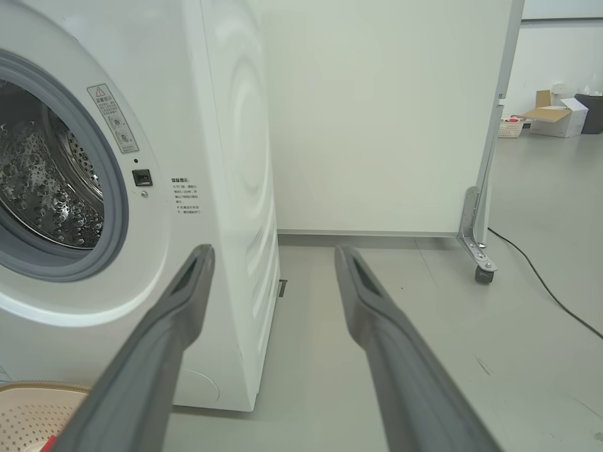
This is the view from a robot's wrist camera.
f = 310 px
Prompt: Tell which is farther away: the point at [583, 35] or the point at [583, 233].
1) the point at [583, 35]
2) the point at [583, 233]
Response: 1) the point at [583, 35]

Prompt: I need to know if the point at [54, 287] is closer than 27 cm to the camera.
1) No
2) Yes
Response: 1) No

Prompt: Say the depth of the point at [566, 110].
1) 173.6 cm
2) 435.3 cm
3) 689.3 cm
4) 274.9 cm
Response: 4) 274.9 cm

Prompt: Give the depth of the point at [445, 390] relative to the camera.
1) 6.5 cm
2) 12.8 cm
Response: 1) 6.5 cm

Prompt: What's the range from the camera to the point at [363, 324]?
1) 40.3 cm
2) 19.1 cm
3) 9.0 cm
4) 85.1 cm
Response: 3) 9.0 cm

